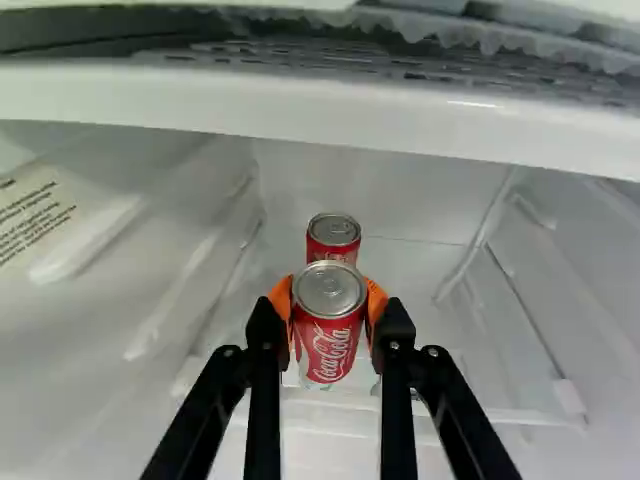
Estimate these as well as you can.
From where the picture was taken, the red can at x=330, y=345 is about 5.9 in away.
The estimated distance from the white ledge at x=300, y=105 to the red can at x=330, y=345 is 5.2 in.
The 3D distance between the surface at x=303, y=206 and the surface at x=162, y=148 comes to 9.4 in.
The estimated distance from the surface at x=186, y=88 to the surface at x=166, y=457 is 4.6 in.
